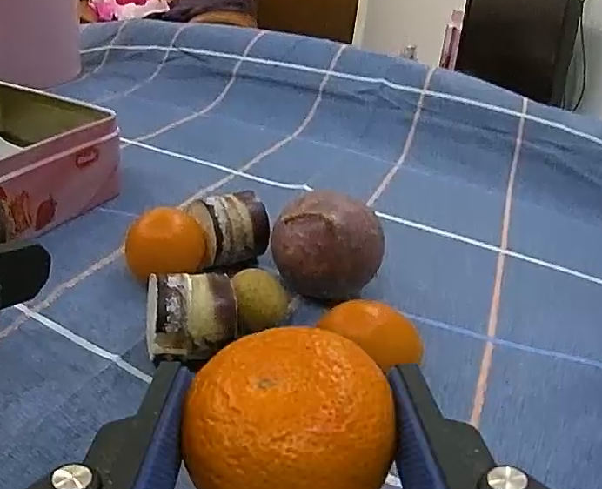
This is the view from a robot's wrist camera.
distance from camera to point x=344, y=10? Around 429.9 cm.
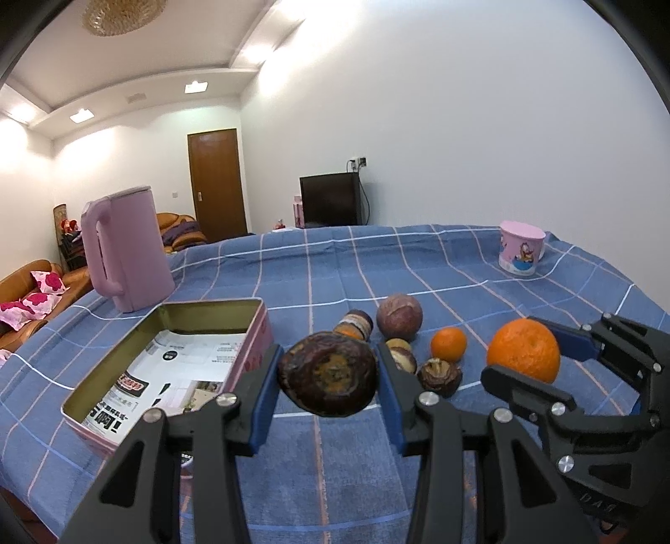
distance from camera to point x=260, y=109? Around 291.3 cm.
